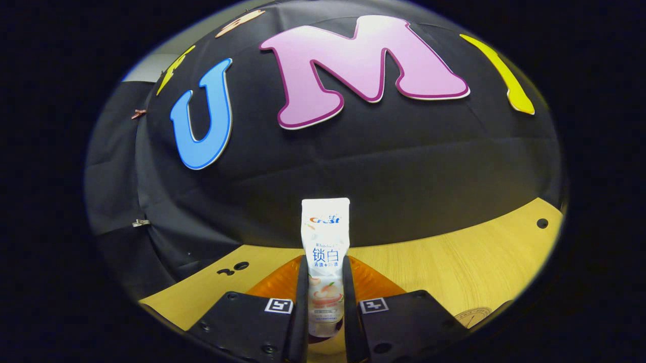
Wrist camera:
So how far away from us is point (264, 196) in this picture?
374 mm

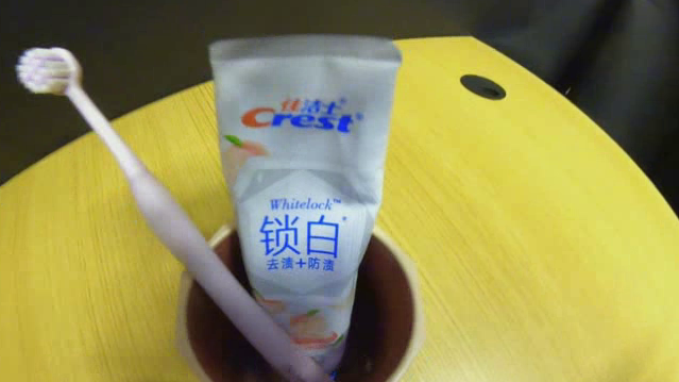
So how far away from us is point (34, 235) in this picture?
203 mm

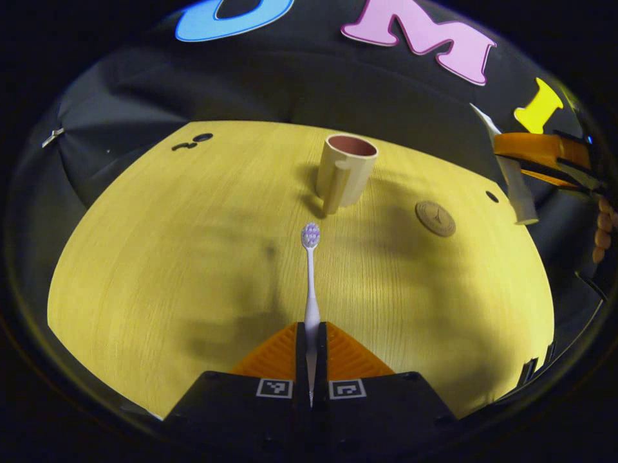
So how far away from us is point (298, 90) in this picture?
387 mm

